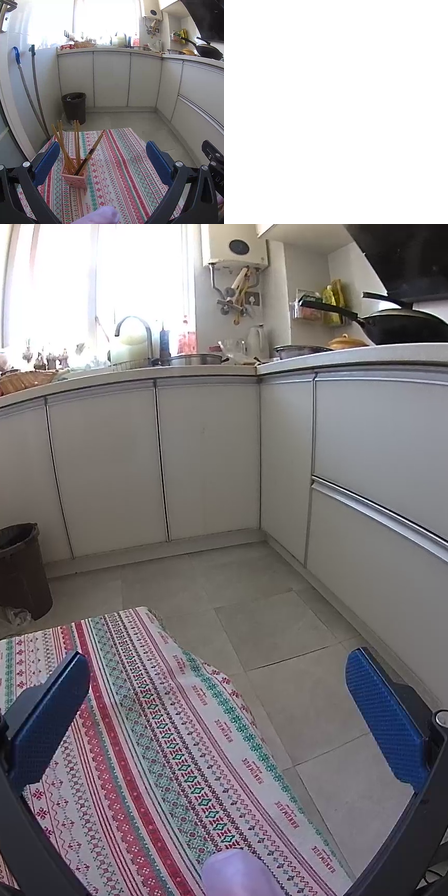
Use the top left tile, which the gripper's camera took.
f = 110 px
[INFO] estimated depth of the patterned tablecloth @ x=121, y=172: 36cm
[INFO] point x=113, y=79 to point x=85, y=32 straight line: 105cm
[INFO] range to the pink square holder @ x=76, y=179: 25cm
[INFO] depth at the dark bin @ x=74, y=108: 95cm
[INFO] range to point x=78, y=95: 112cm
[INFO] sensor-to-point x=65, y=175 distance: 24cm
[INFO] Euclidean distance the pink square holder @ x=76, y=179 to point x=170, y=152: 80cm
[INFO] camera-to-point x=85, y=32 distance: 134cm
